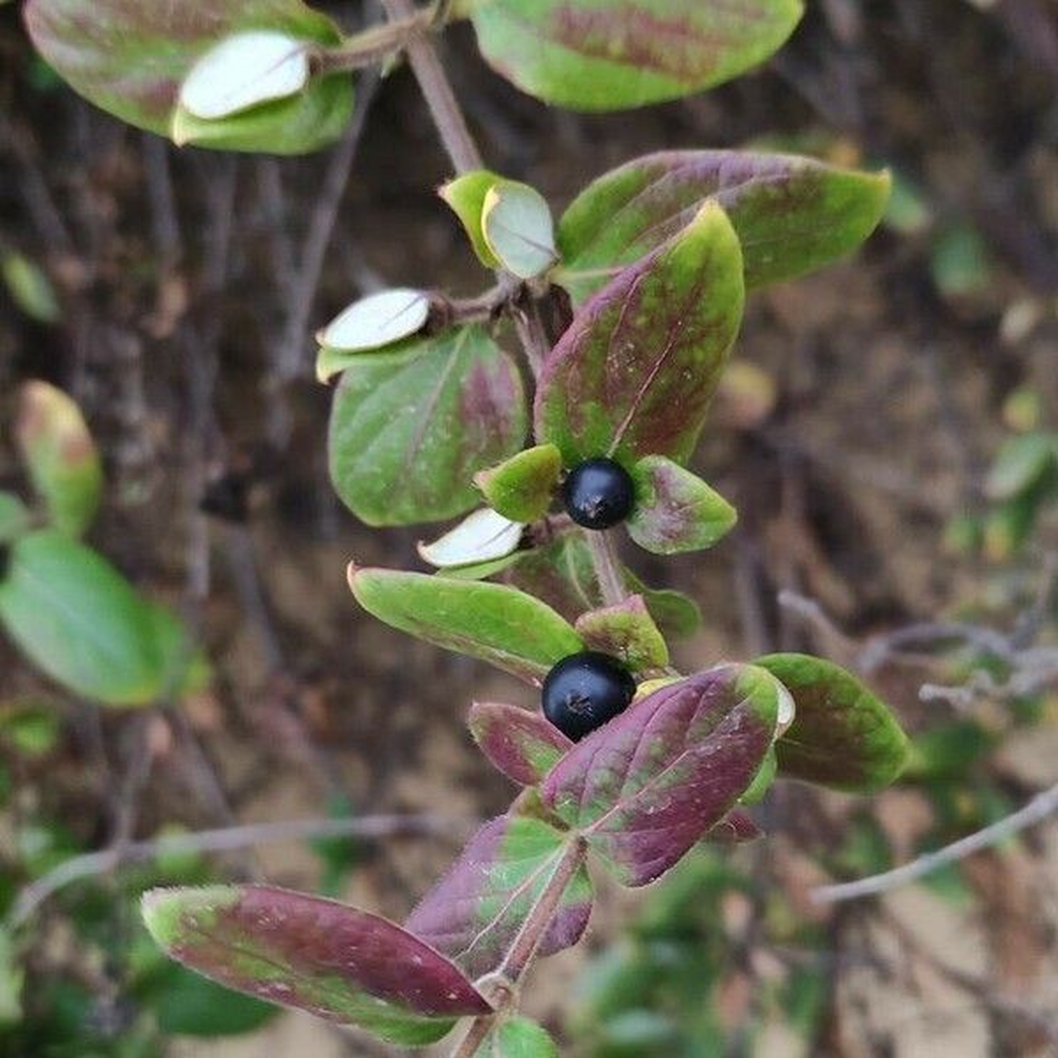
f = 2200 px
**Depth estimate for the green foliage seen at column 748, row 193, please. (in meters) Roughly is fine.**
The depth of the green foliage seen at column 748, row 193 is 0.18 m.

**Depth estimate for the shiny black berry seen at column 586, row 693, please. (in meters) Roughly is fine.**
The depth of the shiny black berry seen at column 586, row 693 is 0.16 m.

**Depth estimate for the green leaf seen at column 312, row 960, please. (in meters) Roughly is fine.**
The depth of the green leaf seen at column 312, row 960 is 0.16 m.

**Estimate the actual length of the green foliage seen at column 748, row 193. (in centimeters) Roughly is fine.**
The estimated length of the green foliage seen at column 748, row 193 is 3 cm.

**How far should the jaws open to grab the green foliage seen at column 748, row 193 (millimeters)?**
The span of the green foliage seen at column 748, row 193 from edge to edge is 12 mm.

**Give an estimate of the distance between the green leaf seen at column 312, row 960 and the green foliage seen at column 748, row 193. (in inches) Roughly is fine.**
A straight line from the green leaf seen at column 312, row 960 to the green foliage seen at column 748, row 193 would be 3 in long.

